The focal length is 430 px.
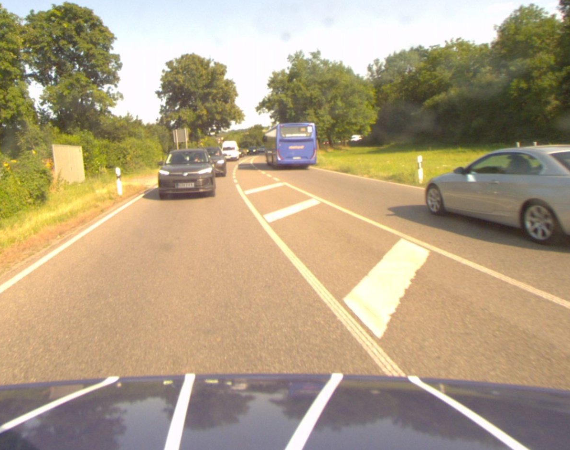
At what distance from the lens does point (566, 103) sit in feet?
176

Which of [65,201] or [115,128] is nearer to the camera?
[65,201]

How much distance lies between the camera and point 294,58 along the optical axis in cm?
6429

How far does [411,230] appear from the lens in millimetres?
8938

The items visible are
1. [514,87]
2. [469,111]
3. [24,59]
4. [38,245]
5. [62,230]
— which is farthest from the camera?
[469,111]

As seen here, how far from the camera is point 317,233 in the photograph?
28.4 feet

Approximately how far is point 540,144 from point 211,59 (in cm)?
3627

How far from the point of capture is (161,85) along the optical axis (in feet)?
174

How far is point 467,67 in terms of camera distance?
8061 cm

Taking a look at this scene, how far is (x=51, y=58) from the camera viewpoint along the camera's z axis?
36.8 m

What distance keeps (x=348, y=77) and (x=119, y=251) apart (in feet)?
201

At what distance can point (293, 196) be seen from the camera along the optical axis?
1464 cm

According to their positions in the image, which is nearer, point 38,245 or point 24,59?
point 38,245

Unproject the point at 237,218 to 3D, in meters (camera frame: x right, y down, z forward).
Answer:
(-1.22, -0.16, 10.45)

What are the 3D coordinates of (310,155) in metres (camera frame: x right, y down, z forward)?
(1.26, -4.12, 26.36)

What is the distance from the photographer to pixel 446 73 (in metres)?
79.1

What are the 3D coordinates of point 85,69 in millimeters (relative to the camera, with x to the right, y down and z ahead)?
(-19334, -14887, 37620)

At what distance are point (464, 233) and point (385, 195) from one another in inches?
233

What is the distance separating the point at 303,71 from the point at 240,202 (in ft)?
170

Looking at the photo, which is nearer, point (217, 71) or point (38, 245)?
point (38, 245)

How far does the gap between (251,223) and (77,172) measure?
65.8ft

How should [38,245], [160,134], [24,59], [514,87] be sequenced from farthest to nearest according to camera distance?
[514,87], [160,134], [24,59], [38,245]

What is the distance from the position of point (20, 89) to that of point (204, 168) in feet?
98.0
